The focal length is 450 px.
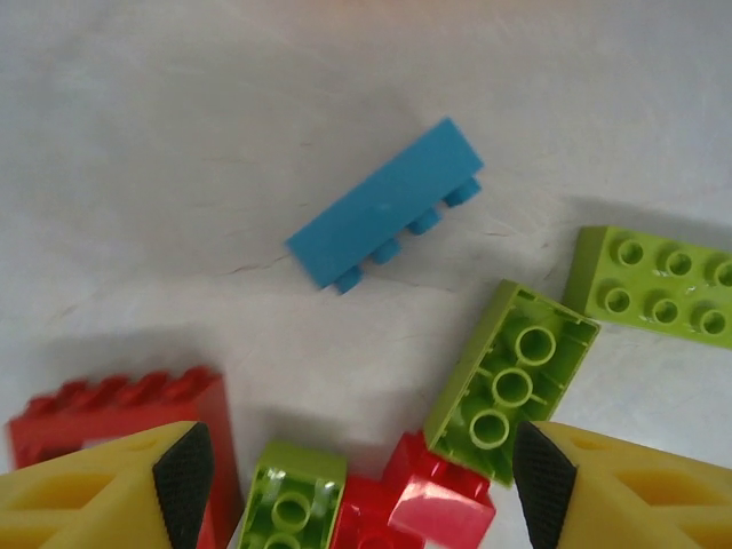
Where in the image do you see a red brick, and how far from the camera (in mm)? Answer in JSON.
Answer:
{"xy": [429, 503], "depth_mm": 144}

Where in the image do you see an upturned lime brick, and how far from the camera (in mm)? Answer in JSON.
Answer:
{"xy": [512, 380], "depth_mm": 153}

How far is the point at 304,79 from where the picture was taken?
6.46 inches

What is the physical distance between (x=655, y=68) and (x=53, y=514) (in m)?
0.208

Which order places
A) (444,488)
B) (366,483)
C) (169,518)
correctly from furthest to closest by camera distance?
(366,483), (444,488), (169,518)

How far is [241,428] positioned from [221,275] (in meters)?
0.061

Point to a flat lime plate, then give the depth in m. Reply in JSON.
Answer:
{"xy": [658, 286], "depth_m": 0.147}

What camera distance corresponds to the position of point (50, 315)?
174 millimetres

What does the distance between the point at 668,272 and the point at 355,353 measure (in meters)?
0.110

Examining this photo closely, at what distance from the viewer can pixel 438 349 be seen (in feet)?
0.561

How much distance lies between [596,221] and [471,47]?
0.257ft

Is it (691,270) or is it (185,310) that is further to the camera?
(185,310)

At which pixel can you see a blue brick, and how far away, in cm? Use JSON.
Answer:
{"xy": [383, 206], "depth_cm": 13.5}

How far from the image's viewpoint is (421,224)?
0.140m

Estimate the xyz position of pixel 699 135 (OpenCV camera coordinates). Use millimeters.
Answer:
(124, -51, 162)

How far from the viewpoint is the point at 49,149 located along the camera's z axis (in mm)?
169

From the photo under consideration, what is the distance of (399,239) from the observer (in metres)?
0.168

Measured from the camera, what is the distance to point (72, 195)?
0.170 metres

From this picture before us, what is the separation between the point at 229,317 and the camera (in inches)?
6.78

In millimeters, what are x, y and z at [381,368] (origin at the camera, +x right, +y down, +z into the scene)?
(8, 36, 172)

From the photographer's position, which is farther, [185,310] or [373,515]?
[185,310]
